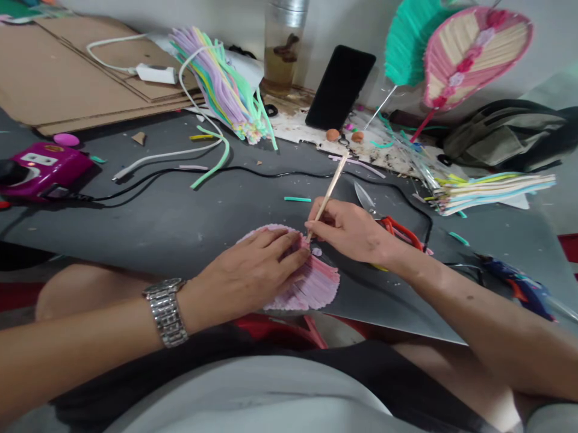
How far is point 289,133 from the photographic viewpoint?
1.276 ft

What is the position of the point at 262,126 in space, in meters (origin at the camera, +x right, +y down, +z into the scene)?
(-0.045, -0.207, 0.341)

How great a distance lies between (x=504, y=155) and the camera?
1.152 feet

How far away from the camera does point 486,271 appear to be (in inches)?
12.42

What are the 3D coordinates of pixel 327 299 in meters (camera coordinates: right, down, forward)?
(0.049, 0.139, 0.248)

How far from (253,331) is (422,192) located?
516mm

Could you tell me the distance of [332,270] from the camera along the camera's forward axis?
0.27 m

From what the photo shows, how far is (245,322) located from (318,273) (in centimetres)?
31.5

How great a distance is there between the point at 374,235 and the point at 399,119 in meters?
0.44

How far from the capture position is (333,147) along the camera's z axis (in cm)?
38.5

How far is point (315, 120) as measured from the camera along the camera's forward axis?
1.299 feet

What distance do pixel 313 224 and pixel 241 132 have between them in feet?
0.87

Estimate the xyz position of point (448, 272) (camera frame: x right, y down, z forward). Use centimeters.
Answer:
(15.2, 7.1, 18.1)

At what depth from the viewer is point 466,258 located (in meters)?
0.32

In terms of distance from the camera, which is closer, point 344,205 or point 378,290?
point 344,205

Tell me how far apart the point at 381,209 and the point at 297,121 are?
0.979ft

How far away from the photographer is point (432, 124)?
1.485 feet

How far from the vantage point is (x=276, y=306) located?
23.8cm

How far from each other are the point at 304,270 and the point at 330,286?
0.137 feet
